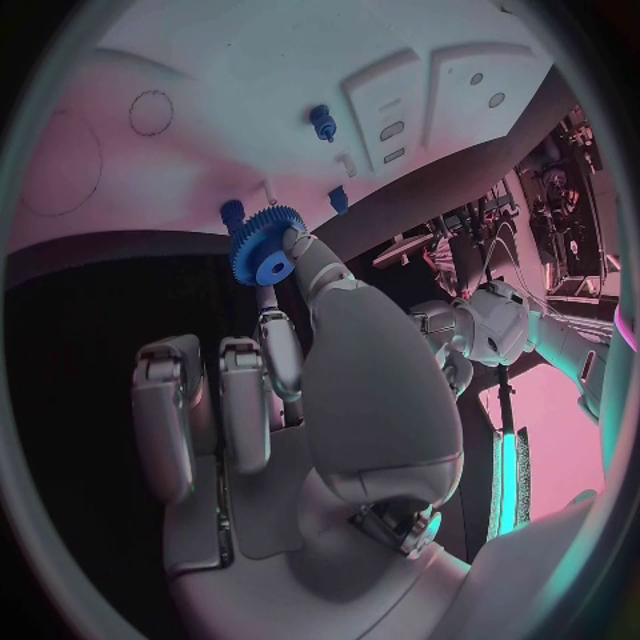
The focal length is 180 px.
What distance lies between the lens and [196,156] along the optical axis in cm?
8.1

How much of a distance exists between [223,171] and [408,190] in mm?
289

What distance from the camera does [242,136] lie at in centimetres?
8.6

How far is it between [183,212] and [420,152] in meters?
0.254

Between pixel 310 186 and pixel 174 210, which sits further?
pixel 310 186

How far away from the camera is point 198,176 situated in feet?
0.314

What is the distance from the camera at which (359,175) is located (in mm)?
179

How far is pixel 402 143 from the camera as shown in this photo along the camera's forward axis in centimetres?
12.9

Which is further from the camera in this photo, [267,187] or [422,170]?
[422,170]

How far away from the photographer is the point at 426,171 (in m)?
0.205

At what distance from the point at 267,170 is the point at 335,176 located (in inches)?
3.12

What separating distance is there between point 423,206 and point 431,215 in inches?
6.00

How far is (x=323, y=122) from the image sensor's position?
0.089m

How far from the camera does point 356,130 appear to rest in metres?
0.113

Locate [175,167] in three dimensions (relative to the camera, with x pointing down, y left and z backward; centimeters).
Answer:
(-7.8, 9.0, -7.8)

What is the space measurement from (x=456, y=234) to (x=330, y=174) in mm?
1448

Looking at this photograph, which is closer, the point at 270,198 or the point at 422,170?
the point at 270,198

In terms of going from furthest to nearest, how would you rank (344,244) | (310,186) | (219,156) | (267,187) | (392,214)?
(344,244) → (392,214) → (310,186) → (267,187) → (219,156)

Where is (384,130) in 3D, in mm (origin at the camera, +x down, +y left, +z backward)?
(-125, -57, -109)

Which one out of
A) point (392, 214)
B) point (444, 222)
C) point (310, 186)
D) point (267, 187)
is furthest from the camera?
point (444, 222)

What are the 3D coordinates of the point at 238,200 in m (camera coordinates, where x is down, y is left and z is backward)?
(-0.088, 0.071, -0.142)

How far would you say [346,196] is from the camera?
0.631ft

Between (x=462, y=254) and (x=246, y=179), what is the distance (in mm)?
1497
